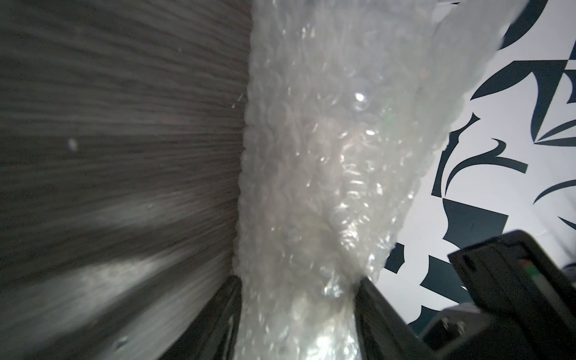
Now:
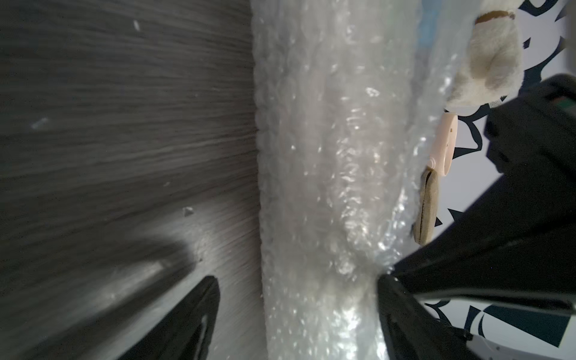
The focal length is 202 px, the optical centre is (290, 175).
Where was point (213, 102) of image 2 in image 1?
[169, 209]
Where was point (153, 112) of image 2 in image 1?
[80, 245]
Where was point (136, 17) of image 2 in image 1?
[68, 134]
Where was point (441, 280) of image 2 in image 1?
moved
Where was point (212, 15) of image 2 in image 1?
[181, 114]
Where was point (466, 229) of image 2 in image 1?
moved
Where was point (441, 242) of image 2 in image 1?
moved
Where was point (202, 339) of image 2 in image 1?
on the gripper
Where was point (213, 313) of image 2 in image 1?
on the gripper
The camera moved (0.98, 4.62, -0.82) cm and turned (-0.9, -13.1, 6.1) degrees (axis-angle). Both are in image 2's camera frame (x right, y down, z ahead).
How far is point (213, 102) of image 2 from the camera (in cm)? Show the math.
Same point in image 1: (169, 209)
Lens distortion: small
With the camera's turn undone = (169, 209) rotated by (0.9, 13.1, -6.1) degrees = (229, 212)
Disparity in y = 212 - 102 = 110 px
Pixels from centre = 212 - 175 = 37 px
Depth = (focal length * move down - pixels from centre * move ahead) / disparity = (202 * 4.62 - 37 * (-0.82)) / 110 = (933.24 - (-30.34)) / 110 = 963.58 / 110 = 8.8 cm
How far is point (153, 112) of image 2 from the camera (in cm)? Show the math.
Same point in image 1: (80, 245)
Lens distortion: small
With the camera's turn undone = (80, 245) rotated by (0.9, 13.1, -6.1) degrees = (166, 246)
Disparity in y = 246 - 112 = 134 px
Pixels from centre = 246 - 175 = 71 px
Depth = (focal length * move down - pixels from centre * move ahead) / disparity = (202 * 4.62 - 71 * (-0.82)) / 134 = (933.24 - (-58.22)) / 134 = 991.46 / 134 = 7.4 cm
